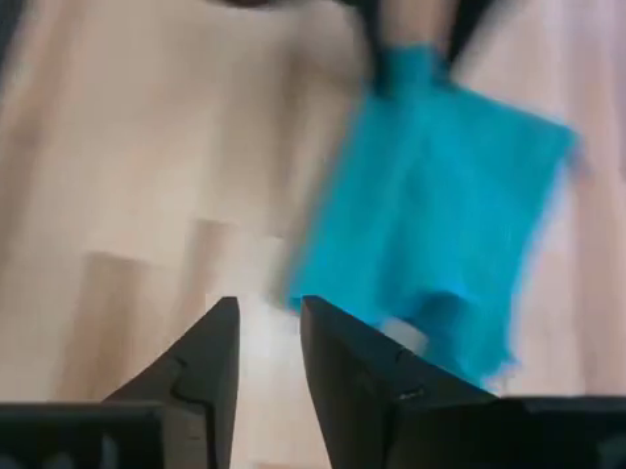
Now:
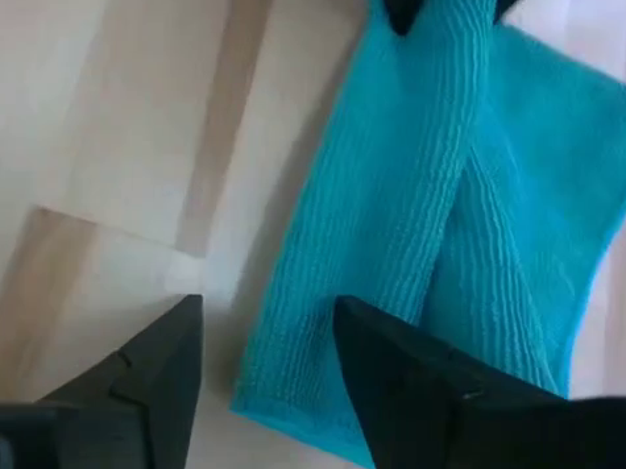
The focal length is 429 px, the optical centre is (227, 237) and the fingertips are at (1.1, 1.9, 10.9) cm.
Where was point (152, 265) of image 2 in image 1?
[253, 245]
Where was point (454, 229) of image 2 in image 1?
[415, 220]
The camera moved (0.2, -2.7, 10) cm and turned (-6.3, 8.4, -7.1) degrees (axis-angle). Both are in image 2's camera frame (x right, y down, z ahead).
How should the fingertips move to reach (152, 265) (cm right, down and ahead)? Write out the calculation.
Same point in image 1: (253, 245)
Lens distortion: small
With the camera's turn undone = (253, 245) rotated by (6.3, -8.4, 7.1) degrees = (192, 197)
Disparity in y = 197 - 265 = -68 px
Pixels from centre = 197 - 237 = -40 px
Depth = (focal length * move down - pixels from centre * move ahead) / disparity = (429 * (-2.7) - (-40) * 10) / (-68) = (-1158.3 - (-400)) / (-68) = -758.3 / (-68) = 11.2 cm
Right of the camera = (x - centre x) * depth / focal length = (152 - 227) * 11.2 / 429 = -2.0 cm
Down from the camera = (y - centre y) * depth / focal length = (265 - 237) * 11.2 / 429 = 0.7 cm
From the fingertips = (right, down, depth) - fingertips = (-2.0, 0.7, 11.2) - (1.1, 1.9, 10.9) = (-3.1, -1.2, 0.3) cm
Would closing now pinch that exact spot? maybe
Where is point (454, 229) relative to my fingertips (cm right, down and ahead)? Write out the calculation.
Same point in image 1: (415, 220)
Lens distortion: small
With the camera's turn undone = (415, 220) rotated by (6.3, -8.4, 7.1) degrees = (349, 193)
Disparity in x = 349 - 454 = -105 px
Pixels from centre = 349 - 227 = 122 px
Depth = (focal length * move right - pixels from centre * move ahead) / disparity = (429 * 0.2 - 122 * 10) / (-105) = (85.8 - 1220) / (-105) = -1134.2 / (-105) = 10.8 cm
Right of the camera = (x - centre x) * depth / focal length = (454 - 227) * 10.8 / 429 = 5.7 cm
Down from the camera = (y - centre y) * depth / focal length = (229 - 237) * 10.8 / 429 = -0.2 cm
From the fingertips = (right, down, depth) - fingertips = (5.7, -0.2, 10.8) - (1.1, 1.9, 10.9) = (4.6, -2.1, -0.1) cm
Would closing now pinch that exact spot? no
